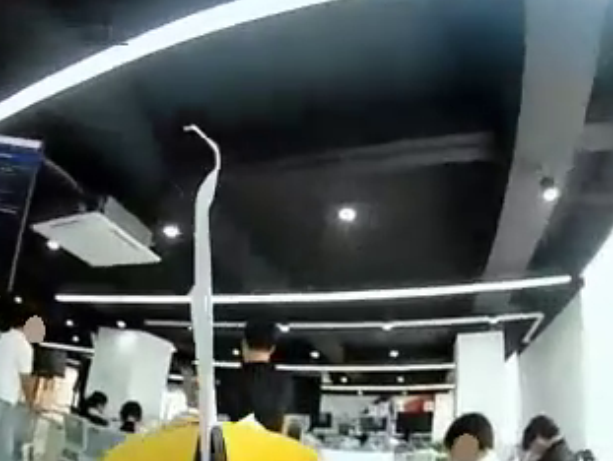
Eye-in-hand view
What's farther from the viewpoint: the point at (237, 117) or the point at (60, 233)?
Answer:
the point at (60, 233)
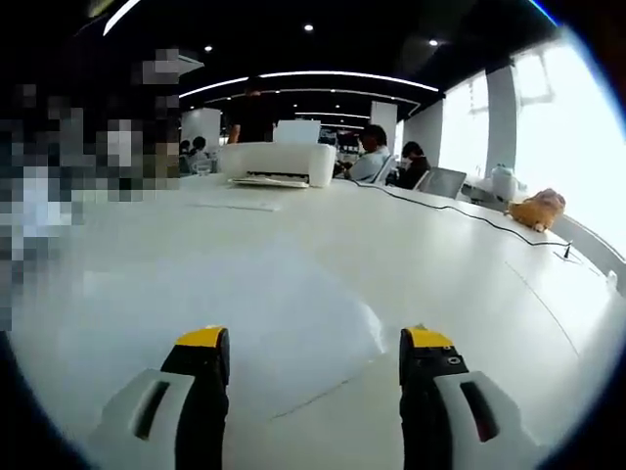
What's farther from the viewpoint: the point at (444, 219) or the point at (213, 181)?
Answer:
the point at (213, 181)
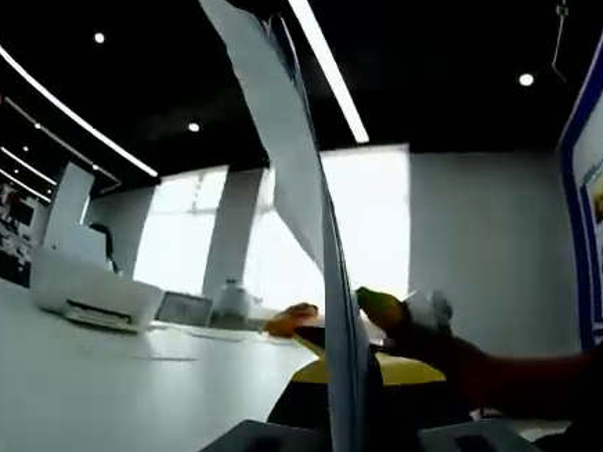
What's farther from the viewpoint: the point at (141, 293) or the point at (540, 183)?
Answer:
the point at (540, 183)
